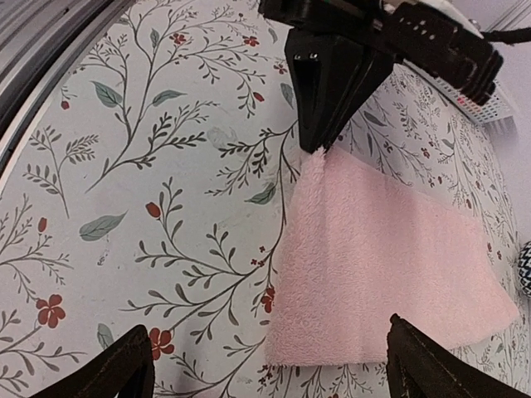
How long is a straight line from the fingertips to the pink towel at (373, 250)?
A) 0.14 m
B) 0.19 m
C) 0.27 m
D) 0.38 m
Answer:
A)
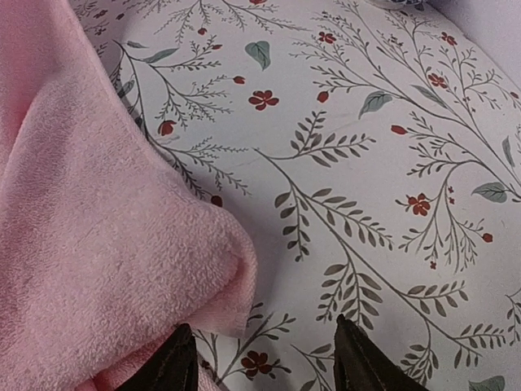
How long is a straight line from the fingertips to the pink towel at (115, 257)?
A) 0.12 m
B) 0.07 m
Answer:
B)
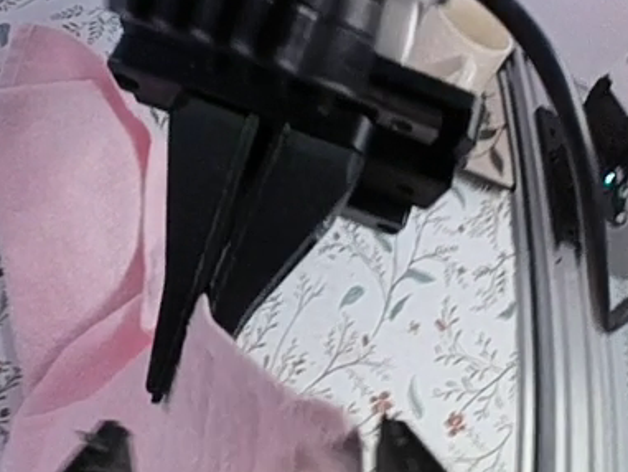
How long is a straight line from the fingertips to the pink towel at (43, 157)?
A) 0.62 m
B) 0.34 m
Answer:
B)
